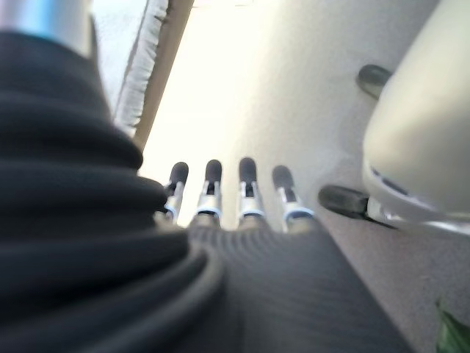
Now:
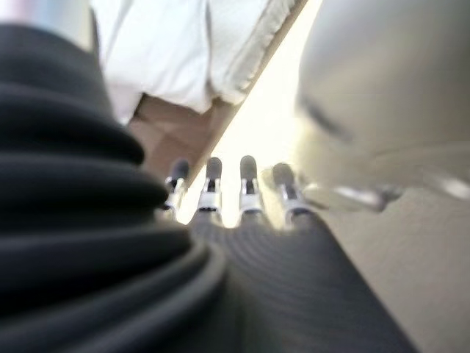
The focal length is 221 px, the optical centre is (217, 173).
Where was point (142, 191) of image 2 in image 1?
on the gripper
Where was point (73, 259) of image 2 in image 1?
on the gripper
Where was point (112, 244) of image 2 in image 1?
on the gripper
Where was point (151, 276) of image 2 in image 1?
on the gripper
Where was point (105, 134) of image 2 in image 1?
on the gripper
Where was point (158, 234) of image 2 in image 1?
on the gripper
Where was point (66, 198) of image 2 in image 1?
on the gripper
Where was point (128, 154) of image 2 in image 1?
on the gripper
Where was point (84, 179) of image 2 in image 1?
on the gripper
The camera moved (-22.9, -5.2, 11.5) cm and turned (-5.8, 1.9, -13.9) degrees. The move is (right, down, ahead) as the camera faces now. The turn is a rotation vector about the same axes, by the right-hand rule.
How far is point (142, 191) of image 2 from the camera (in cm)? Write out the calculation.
In image 1: it moves with the camera, so can't triangulate
Depth ~ 6.6 cm
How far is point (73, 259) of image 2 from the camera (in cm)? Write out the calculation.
In image 1: it moves with the camera, so can't triangulate
Depth ~ 4.5 cm
